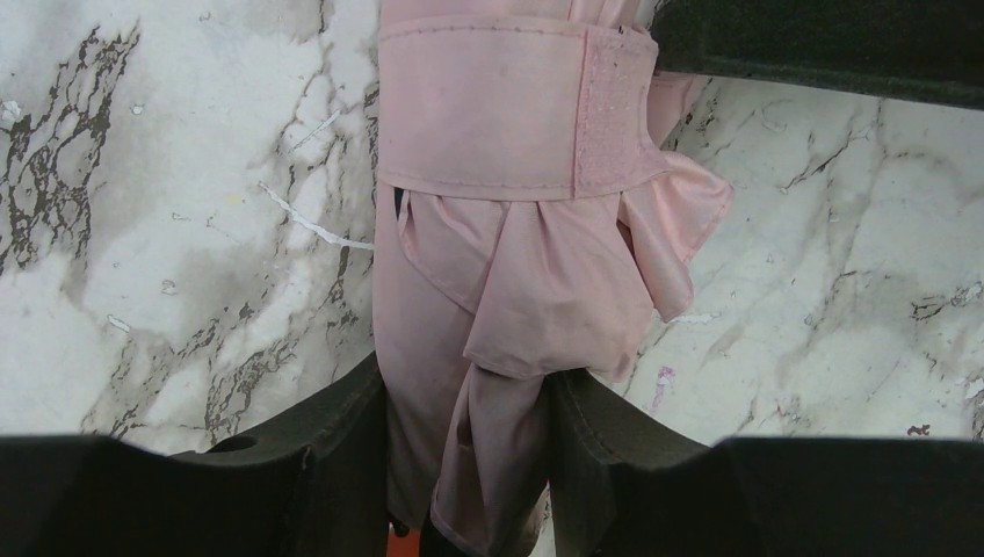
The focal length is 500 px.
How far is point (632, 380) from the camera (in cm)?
16.6
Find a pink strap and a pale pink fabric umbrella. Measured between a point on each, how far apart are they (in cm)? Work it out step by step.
Pink strap: pixel (514, 92), depth ≈ 8.8 cm
Pale pink fabric umbrella: pixel (544, 219), depth ≈ 9.5 cm
Gap across the image ≈ 2.2 cm
Depth gap = 9.5 − 8.8 = 0.7 cm
Straight-line distance = √(gap across the image² + depth gap²) = √(2.2² + 0.7²) = 2.3 cm
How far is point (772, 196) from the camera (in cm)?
16.1
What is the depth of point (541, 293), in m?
0.095
